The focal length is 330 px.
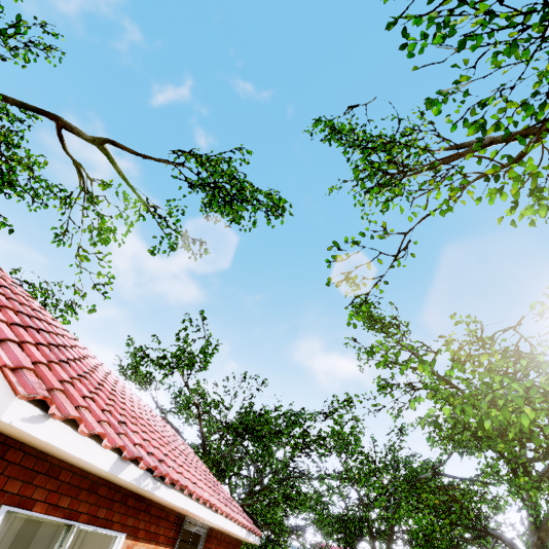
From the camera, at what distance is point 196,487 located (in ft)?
26.2

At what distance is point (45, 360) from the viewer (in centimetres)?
464

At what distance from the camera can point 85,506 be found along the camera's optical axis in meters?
5.23

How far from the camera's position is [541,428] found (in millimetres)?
8898

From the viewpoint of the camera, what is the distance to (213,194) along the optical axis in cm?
1248

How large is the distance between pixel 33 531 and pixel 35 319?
6.29 m

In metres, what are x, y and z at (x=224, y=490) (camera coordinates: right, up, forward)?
(-1.96, -8.70, 13.85)

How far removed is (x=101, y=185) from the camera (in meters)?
11.9

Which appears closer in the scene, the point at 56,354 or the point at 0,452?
the point at 0,452

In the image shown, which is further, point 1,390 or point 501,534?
point 501,534

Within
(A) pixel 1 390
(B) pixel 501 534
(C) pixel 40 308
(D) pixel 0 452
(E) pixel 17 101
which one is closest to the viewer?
(A) pixel 1 390

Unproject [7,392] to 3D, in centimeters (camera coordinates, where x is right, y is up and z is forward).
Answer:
(-259, -113, 342)

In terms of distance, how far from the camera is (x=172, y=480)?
625 cm

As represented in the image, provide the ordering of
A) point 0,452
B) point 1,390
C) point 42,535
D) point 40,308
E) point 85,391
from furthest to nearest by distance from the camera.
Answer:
point 42,535 > point 40,308 > point 85,391 > point 0,452 > point 1,390

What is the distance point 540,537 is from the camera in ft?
30.9

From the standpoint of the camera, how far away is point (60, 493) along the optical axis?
187 inches

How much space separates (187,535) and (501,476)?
43.3ft

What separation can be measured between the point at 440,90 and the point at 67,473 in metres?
7.50

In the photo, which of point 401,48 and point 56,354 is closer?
point 401,48

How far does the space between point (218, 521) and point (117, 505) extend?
3.96 meters

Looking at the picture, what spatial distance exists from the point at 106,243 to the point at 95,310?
2.40 m

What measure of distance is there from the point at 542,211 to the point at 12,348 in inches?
246

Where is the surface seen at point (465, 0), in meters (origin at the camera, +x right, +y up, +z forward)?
(2.02, 2.91, 3.25)
